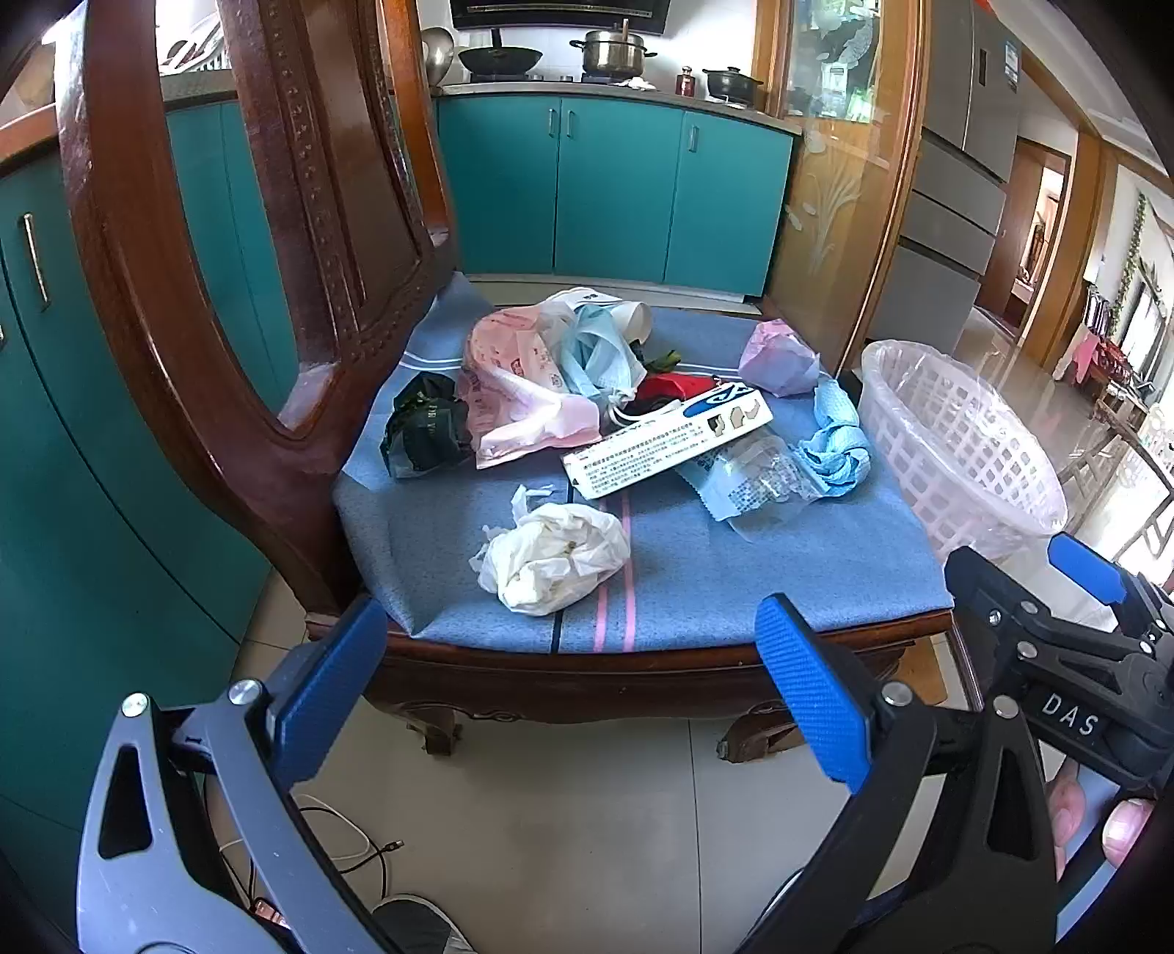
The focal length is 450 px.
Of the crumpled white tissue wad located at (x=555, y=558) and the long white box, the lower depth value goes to the crumpled white tissue wad.
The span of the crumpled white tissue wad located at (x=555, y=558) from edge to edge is 62 millimetres.
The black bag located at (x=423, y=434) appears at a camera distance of 264 millimetres.
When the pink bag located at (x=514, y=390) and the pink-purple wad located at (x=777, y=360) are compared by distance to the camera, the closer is the pink bag.
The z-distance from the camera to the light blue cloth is 307 millimetres.
